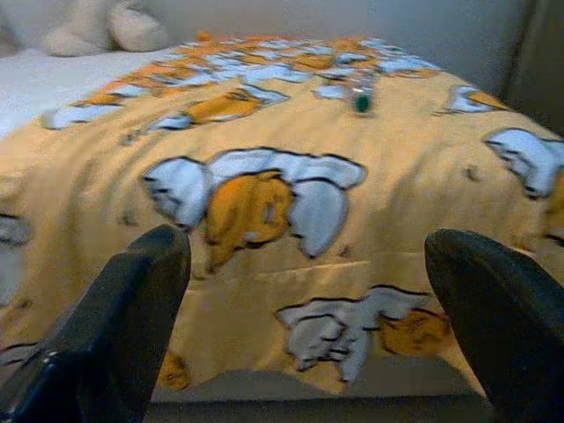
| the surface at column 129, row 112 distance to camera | 66 centimeters |
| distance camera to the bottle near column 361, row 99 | 59 centimeters |
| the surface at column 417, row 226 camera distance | 51 centimeters |
